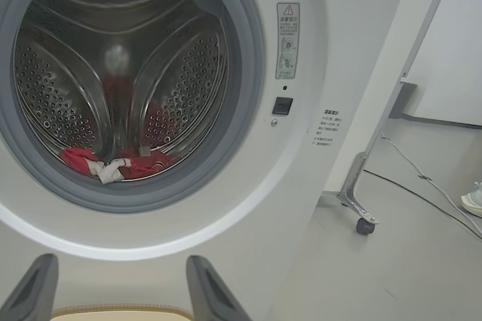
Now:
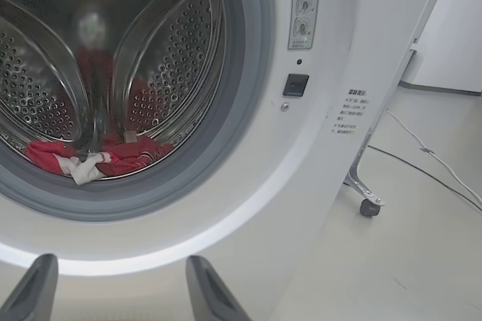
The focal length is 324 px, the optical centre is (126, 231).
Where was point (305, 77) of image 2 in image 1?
[289, 100]
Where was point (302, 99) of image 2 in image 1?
[288, 117]
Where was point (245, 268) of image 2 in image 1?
[242, 261]
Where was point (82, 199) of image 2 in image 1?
[107, 194]
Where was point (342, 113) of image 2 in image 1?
[320, 129]
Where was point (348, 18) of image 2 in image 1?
[321, 56]
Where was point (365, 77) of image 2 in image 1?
[339, 100]
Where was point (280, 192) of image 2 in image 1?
[271, 194]
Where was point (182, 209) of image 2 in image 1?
[189, 206]
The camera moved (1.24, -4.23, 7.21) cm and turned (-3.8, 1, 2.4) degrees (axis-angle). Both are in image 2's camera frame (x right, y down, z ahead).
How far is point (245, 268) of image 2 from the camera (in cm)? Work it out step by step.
Same point in image 1: (242, 261)
Lens distortion: small
Corrected for the turn = (242, 261) rotated by (3.8, -1, -2.4) degrees = (236, 235)
Disparity in y = 235 - 268 = -33 px
Pixels from centre = 235 - 231 = 4 px
Depth = (focal length * move down - pixels from centre * move ahead) / disparity = (324 * (-4.23) - 4 * 7.21) / (-33) = (-1370.52 - 28.84) / (-33) = -1399.36 / (-33) = 42.4 cm
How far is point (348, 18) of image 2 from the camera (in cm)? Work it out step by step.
Same point in image 1: (321, 56)
Lens distortion: too large to triangulate
Estimated depth ≈ 24.8 cm
